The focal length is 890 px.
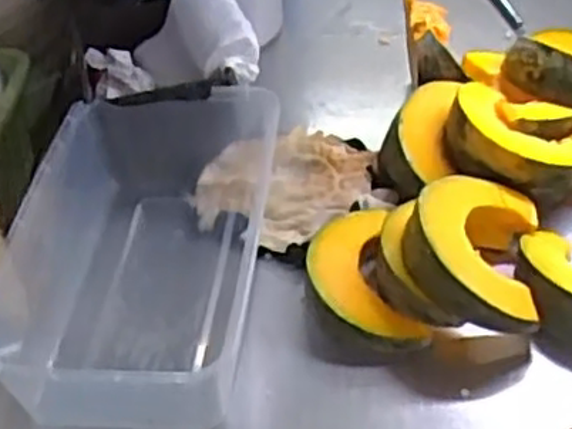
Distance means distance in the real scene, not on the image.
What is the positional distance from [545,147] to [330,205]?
16.8cm

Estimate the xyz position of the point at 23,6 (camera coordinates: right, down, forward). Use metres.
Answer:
(-0.333, -0.265, 1.136)

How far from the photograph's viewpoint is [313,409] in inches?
22.09

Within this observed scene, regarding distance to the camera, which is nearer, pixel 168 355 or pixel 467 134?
pixel 168 355

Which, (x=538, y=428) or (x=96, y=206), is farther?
(x=96, y=206)

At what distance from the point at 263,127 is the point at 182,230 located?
10.4 cm

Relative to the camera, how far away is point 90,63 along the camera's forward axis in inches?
32.04

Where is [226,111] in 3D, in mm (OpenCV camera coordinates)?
(-46, -80, 692)

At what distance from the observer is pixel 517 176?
2.117 ft

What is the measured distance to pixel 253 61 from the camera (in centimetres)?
73.2

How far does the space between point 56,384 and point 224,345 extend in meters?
0.128

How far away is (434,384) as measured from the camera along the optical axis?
1.867ft

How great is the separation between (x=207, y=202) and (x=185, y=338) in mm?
142

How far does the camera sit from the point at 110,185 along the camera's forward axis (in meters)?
0.728

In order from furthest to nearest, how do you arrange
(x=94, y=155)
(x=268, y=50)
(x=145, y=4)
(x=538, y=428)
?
(x=268, y=50), (x=145, y=4), (x=94, y=155), (x=538, y=428)

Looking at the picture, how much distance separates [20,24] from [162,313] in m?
0.659

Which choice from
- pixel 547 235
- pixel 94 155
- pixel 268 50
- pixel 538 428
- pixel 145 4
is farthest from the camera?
pixel 268 50

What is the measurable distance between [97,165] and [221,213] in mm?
111

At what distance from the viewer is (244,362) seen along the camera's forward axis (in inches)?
23.25

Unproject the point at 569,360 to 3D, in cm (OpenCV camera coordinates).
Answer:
(18.1, 9.3, 57.0)

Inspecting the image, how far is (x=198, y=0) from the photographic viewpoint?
763 millimetres

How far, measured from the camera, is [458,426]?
0.539m

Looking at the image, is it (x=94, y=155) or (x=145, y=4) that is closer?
(x=94, y=155)
